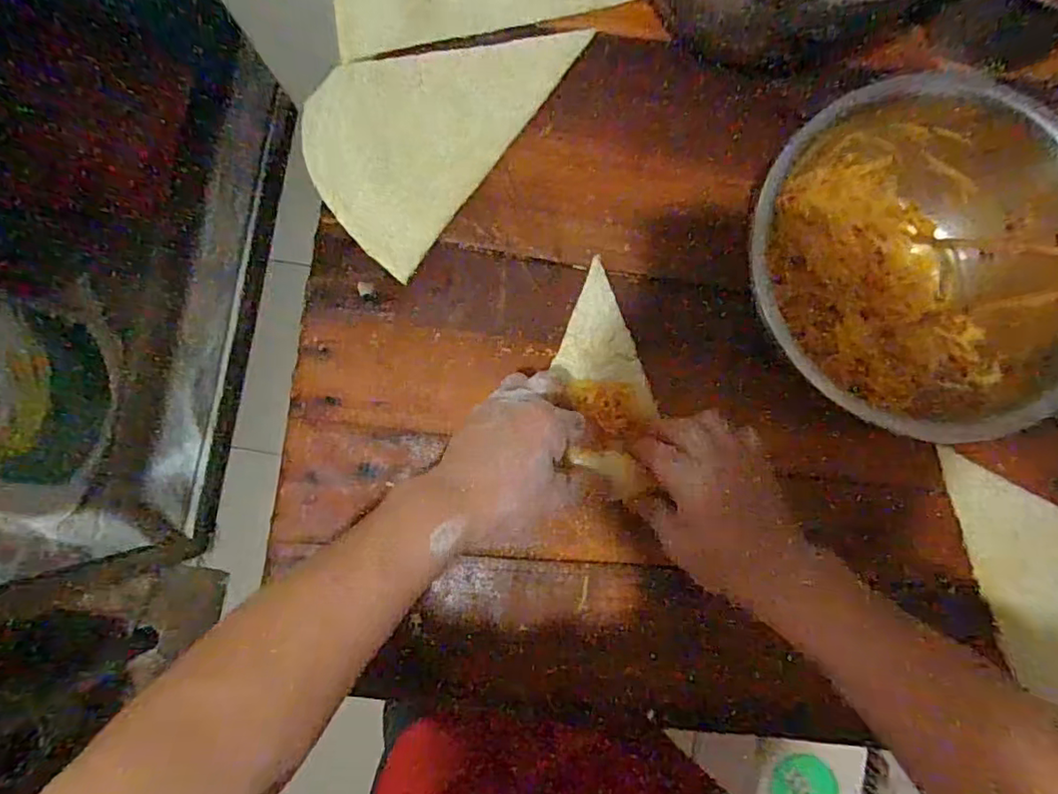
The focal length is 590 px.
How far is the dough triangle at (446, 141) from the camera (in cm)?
47.3
